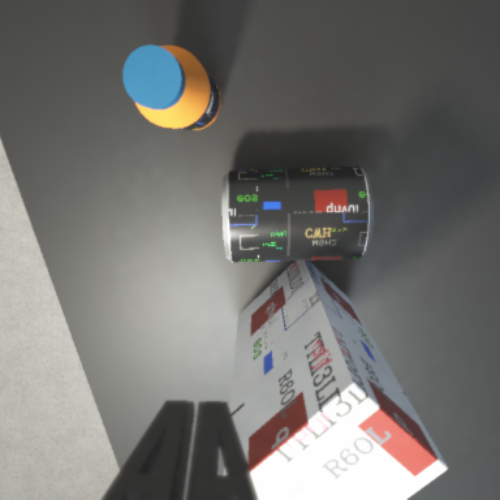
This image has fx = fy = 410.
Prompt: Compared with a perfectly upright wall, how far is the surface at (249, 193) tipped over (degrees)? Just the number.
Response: 52

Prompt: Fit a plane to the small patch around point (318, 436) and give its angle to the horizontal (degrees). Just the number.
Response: 0

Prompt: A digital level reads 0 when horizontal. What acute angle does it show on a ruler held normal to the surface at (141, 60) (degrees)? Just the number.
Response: 90

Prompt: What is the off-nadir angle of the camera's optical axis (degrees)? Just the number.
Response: 15

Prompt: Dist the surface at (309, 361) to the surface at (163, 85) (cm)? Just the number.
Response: 16.5

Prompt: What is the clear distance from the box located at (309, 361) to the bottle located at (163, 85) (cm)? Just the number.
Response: 14.1

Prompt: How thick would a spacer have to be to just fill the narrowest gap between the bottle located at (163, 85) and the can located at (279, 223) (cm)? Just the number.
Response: 4.0

